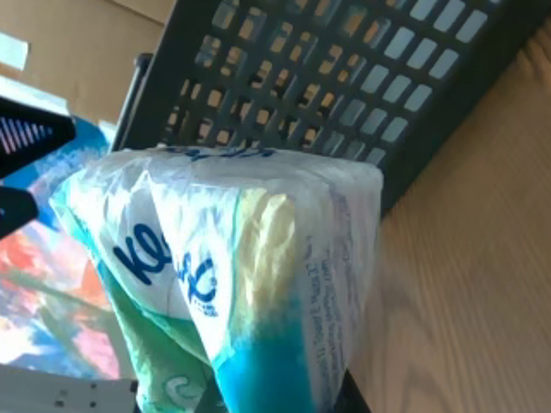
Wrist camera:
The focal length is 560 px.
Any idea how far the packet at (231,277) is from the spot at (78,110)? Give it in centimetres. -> Straight line: 96.6 centimetres.
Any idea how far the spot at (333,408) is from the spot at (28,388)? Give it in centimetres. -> Straight line: 51.1 centimetres.
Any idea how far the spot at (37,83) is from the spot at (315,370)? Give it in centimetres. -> Straight line: 98.4 centimetres.
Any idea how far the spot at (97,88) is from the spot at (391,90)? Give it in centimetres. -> Straight line: 61.2 centimetres.
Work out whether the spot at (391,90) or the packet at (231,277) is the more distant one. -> The spot at (391,90), by depth.
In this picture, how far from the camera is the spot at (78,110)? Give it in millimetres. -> I'd estimate 955 millimetres.
